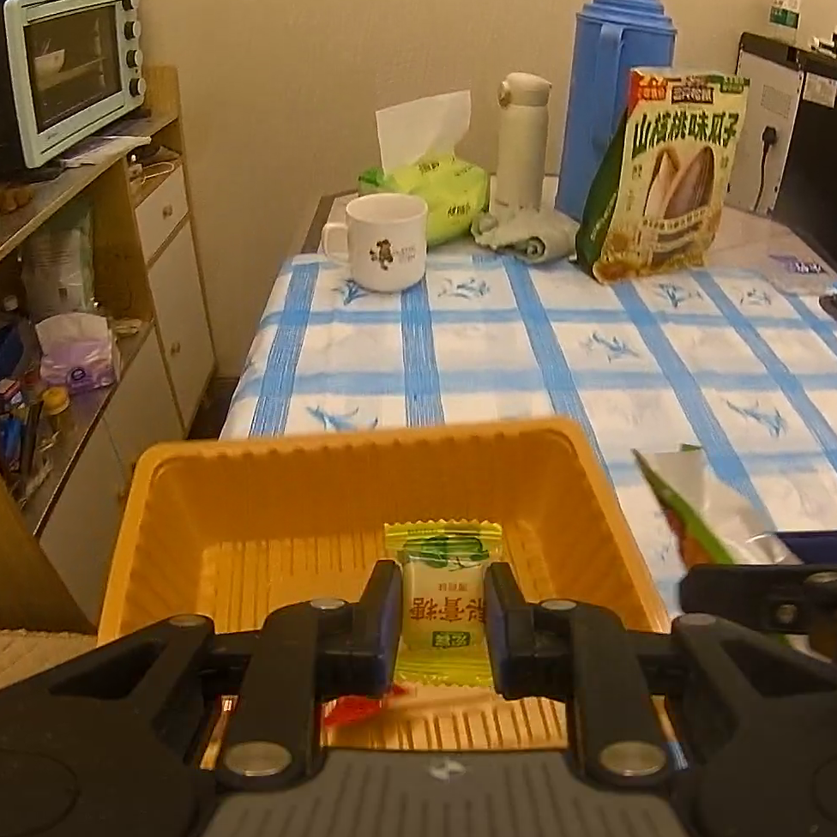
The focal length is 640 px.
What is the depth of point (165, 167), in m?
1.198
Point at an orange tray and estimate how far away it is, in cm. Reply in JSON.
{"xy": [231, 533], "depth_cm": 38.7}
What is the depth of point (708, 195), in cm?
67.8
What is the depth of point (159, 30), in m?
1.079
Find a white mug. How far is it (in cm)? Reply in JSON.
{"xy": [378, 243], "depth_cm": 61.1}
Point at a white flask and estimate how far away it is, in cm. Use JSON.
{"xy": [521, 161], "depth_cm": 82.7}
